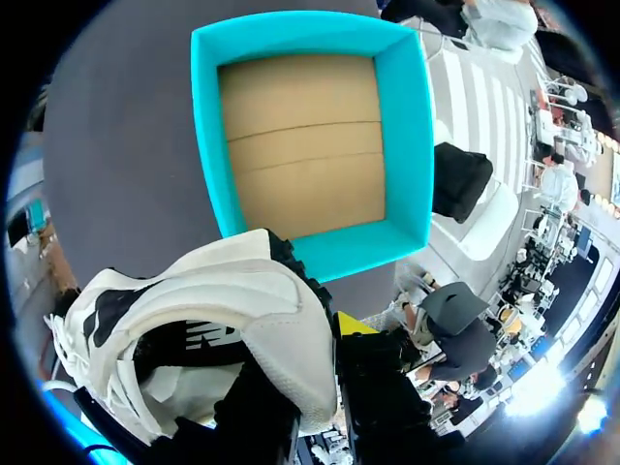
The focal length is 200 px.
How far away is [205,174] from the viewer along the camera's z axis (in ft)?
0.611

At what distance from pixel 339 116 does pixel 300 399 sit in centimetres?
37.9

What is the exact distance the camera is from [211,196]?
0.649 feet

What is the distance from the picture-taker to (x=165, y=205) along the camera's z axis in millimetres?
296

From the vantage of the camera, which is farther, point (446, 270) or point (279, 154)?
point (446, 270)

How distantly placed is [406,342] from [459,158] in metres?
1.949

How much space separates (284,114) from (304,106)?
0.125ft

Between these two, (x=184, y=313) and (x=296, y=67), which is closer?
(x=184, y=313)

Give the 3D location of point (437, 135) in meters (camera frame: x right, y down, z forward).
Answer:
(0.535, -0.485, 0.761)

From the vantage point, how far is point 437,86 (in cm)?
104.1

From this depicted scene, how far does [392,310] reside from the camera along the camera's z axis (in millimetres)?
1833

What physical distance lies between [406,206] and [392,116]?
0.544 ft

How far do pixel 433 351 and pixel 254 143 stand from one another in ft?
10.908

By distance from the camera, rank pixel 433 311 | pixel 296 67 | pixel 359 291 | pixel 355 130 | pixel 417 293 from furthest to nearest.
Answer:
pixel 417 293 > pixel 433 311 > pixel 359 291 > pixel 355 130 > pixel 296 67

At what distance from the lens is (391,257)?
1.015ft

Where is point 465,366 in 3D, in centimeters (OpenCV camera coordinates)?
(88.5, 80.0, 84.9)

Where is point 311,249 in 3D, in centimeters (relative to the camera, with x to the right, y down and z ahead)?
(-2.1, 2.0, 35.9)

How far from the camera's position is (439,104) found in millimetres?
1116

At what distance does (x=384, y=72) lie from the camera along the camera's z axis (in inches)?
10.38

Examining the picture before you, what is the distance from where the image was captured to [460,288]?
1.197m

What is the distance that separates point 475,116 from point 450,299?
5.294 ft

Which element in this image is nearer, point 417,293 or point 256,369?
point 256,369

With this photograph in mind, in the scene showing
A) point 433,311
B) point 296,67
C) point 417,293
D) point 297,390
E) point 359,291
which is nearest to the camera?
point 297,390
